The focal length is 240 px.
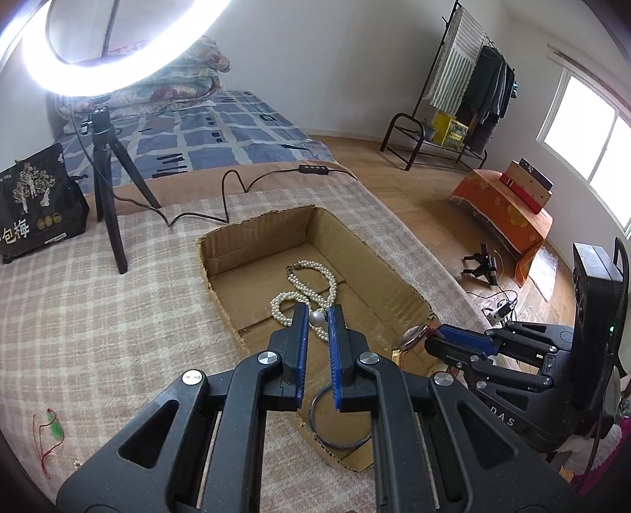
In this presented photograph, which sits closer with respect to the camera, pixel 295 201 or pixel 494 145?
pixel 295 201

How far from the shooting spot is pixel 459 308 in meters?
0.321

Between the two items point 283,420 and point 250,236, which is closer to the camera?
point 283,420

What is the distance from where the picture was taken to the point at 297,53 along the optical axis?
1.151 meters

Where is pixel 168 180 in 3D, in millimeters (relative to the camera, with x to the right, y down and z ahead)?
(-274, -128, 377)

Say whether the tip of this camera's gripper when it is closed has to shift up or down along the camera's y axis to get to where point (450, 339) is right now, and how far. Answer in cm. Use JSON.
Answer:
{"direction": "down", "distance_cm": 3.7}

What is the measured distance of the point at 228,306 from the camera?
243 millimetres

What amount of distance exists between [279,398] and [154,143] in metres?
0.706

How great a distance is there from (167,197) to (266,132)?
18.16 inches

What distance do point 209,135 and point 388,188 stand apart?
40.67 inches

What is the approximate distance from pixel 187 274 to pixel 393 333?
25.4cm

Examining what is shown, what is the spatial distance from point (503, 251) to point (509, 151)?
1.737 meters

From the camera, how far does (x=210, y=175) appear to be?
1.366ft

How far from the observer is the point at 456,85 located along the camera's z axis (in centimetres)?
136.4

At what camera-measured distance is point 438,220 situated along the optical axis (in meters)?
1.232

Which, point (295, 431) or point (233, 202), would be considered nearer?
point (295, 431)

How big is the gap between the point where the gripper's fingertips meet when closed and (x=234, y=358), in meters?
0.133

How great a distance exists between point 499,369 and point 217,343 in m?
0.244

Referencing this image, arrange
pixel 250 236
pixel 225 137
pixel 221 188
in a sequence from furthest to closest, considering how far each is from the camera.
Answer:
pixel 225 137 > pixel 221 188 > pixel 250 236

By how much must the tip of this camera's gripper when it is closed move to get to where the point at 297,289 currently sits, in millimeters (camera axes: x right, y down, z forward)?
(-22, 12, 150)

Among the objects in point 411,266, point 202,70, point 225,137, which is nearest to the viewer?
point 411,266

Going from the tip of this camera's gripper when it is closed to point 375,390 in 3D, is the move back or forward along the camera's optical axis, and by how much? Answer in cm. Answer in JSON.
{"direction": "back", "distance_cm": 6.3}

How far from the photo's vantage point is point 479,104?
56.31 inches

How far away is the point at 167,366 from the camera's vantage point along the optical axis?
182 mm

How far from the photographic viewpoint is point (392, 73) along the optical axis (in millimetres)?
1499

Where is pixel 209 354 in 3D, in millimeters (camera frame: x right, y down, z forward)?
(-104, 102, 205)

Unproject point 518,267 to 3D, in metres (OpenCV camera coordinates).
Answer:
(1.219, 0.112, 1.089)
